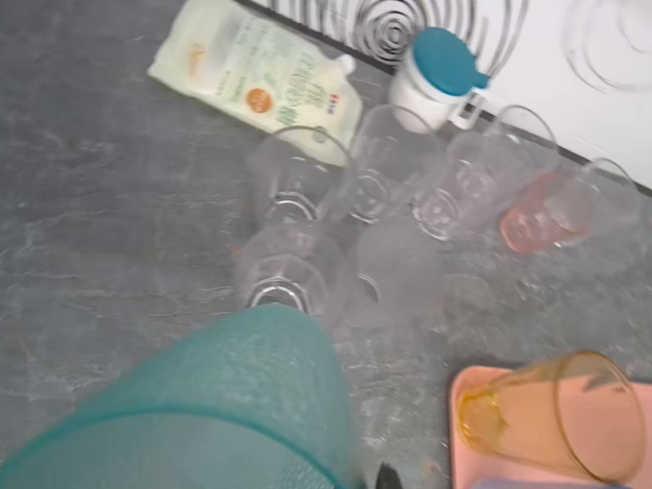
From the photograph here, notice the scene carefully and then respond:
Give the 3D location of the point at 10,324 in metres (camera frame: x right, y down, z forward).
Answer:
(-0.224, 0.055, 0.302)

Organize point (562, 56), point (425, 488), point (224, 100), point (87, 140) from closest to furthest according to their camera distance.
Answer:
point (425, 488), point (87, 140), point (224, 100), point (562, 56)

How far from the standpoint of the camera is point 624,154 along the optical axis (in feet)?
1.93

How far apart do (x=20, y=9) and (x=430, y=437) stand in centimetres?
53.1

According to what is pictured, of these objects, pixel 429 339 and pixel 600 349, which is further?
pixel 600 349

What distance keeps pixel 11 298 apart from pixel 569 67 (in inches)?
25.61

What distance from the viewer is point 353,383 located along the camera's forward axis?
0.35 m

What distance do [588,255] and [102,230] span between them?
57.5 cm

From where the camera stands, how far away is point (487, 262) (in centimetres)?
44.7

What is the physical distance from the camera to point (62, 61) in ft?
1.28

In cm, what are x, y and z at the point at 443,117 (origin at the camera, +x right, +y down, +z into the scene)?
(14.6, -14.4, 46.5)

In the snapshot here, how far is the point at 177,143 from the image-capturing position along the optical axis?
1.285 feet

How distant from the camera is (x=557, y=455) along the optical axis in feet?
0.77

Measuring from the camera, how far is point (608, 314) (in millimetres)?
471

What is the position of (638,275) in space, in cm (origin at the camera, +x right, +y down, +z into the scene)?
(46.2, 4.3, 51.6)

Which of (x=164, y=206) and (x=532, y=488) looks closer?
(x=532, y=488)

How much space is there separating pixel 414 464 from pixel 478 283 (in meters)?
0.20

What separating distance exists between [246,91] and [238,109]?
2.2 centimetres

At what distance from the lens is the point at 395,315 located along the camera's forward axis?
387mm

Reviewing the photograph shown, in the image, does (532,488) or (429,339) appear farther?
(429,339)

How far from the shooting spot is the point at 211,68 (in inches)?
16.53

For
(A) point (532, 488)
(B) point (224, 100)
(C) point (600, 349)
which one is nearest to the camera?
(A) point (532, 488)

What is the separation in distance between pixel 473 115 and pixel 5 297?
489 mm
